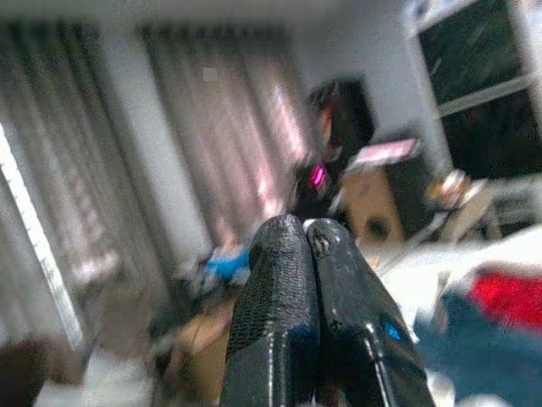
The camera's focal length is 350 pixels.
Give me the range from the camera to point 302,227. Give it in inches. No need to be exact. Its depth is about 3 in.
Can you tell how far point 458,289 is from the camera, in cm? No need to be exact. 60 cm or so.
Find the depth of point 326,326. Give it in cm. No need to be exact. About 6 cm.
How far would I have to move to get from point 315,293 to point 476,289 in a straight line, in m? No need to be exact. roughly 0.69 m
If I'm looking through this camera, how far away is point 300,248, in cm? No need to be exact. Roughly 8 cm.
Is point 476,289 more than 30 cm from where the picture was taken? Yes
